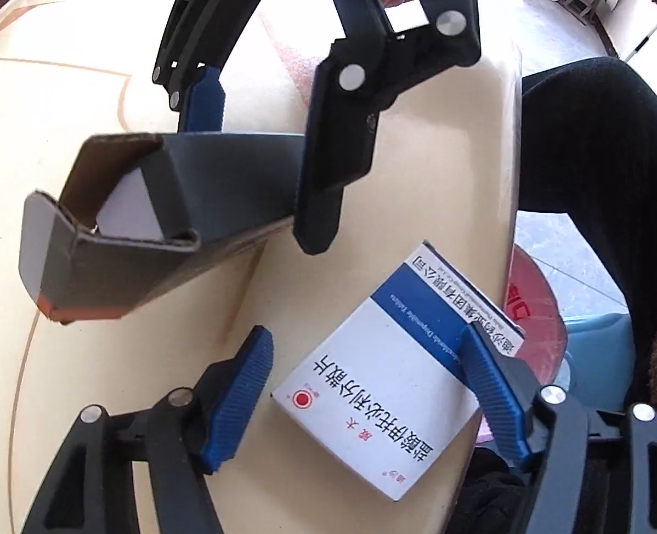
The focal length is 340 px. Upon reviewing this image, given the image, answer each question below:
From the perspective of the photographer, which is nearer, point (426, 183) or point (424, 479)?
point (424, 479)

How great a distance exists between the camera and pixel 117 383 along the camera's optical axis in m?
0.133

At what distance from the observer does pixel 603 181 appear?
0.304 meters

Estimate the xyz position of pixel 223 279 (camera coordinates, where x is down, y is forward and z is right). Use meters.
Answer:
(0.006, 0.154, -0.050)

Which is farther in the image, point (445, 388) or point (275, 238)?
point (275, 238)

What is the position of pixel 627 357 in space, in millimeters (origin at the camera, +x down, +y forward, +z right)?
(137, 320, 407)

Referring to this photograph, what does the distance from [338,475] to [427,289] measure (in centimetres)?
9.4

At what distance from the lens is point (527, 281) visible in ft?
1.283

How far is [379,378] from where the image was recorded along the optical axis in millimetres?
125

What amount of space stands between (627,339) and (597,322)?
0.086 m

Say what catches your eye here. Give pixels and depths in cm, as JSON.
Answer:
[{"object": "white-and-blue medicine box", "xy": [391, 382], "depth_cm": 12.5}]

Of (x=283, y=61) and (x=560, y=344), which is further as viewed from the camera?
(x=560, y=344)

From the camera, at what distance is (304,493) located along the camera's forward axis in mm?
129

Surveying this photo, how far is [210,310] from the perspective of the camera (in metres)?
0.150

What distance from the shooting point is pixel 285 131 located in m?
0.183

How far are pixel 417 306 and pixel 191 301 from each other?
103 mm

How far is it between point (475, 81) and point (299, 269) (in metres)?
0.204

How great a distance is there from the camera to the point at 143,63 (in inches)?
7.57
